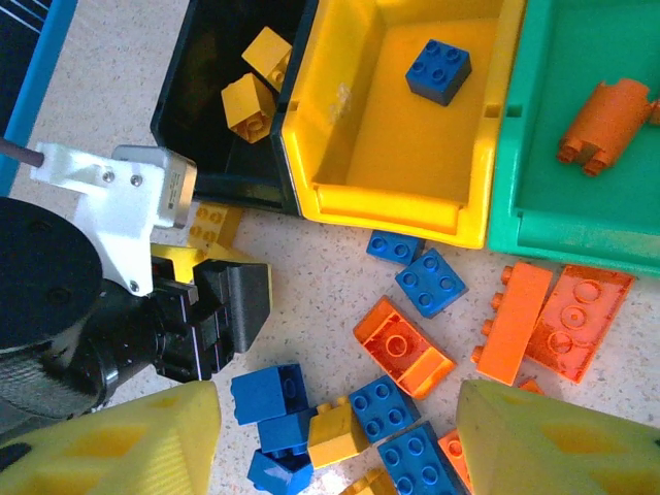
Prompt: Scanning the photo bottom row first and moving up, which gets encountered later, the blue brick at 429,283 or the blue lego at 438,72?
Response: The blue lego

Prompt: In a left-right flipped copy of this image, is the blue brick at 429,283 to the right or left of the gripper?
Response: Left

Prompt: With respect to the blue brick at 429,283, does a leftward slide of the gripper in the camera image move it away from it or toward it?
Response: Away from it

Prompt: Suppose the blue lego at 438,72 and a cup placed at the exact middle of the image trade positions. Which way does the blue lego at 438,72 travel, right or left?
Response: Left

